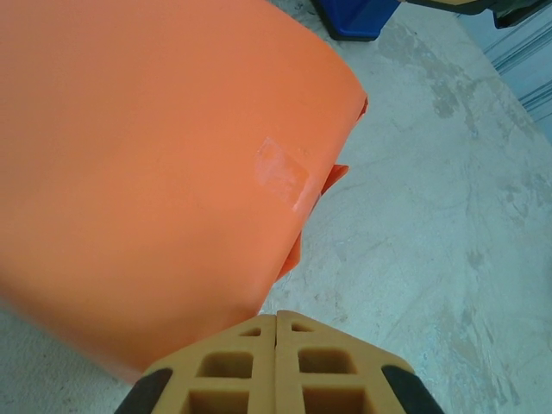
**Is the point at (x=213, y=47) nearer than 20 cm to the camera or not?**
yes

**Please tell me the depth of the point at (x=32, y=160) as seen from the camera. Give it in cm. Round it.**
8 cm, roughly.

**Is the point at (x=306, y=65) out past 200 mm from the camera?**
no

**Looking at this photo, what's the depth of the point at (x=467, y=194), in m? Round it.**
Depth: 0.31 m.

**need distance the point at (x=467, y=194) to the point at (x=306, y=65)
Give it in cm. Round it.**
Best guess: 24 cm.

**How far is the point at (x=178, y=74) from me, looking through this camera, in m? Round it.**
Approximately 0.11 m.

